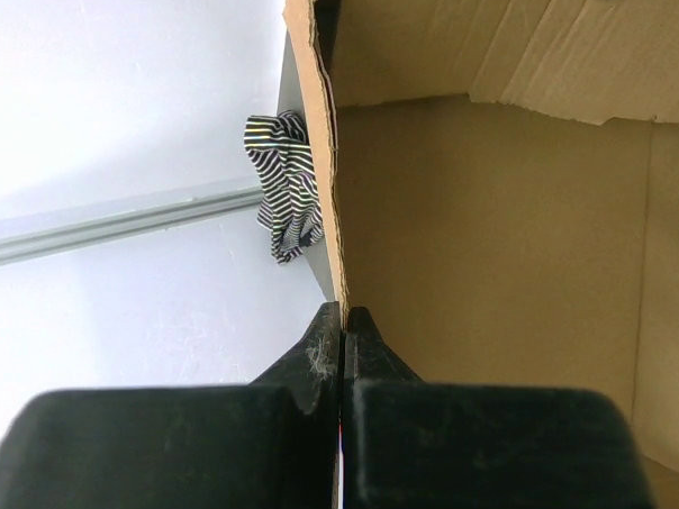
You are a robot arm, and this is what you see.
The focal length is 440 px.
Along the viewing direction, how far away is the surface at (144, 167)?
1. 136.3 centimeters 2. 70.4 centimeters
2
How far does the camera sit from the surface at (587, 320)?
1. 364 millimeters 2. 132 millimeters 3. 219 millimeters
3
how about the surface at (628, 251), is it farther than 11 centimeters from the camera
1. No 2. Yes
2
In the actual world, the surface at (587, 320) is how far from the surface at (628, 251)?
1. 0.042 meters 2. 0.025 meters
1
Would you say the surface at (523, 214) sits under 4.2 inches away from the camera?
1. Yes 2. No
2
